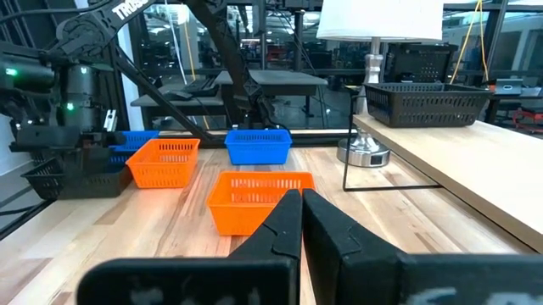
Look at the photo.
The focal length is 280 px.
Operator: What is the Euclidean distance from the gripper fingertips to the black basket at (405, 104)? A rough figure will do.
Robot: roughly 30 centimeters
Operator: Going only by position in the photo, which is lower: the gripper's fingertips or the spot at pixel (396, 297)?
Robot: the spot at pixel (396, 297)
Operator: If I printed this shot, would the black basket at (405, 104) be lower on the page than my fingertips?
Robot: no
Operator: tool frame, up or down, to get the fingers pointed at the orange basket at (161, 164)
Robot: down
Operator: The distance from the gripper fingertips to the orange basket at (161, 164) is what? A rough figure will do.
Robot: roughly 44 centimeters
